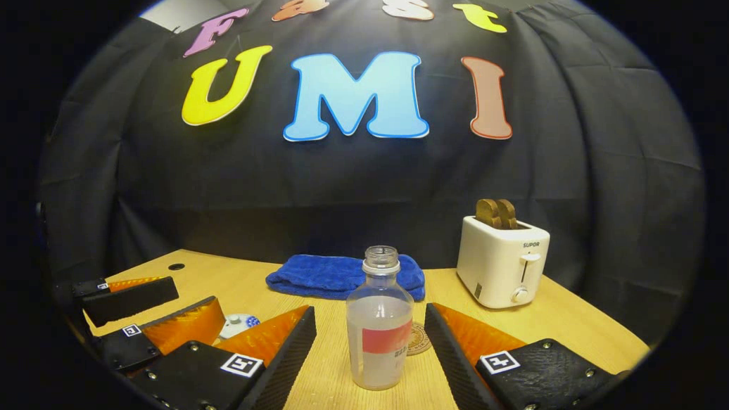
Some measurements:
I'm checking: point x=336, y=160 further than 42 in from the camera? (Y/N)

N

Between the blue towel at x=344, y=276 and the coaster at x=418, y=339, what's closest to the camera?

The coaster, by the look of it.

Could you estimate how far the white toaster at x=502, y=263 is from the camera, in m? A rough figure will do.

The depth is 0.30 m.

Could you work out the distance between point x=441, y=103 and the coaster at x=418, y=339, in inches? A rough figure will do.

23 in

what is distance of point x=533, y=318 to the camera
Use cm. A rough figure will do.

26 cm or so.

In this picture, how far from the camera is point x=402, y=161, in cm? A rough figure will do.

It's 50 cm away.

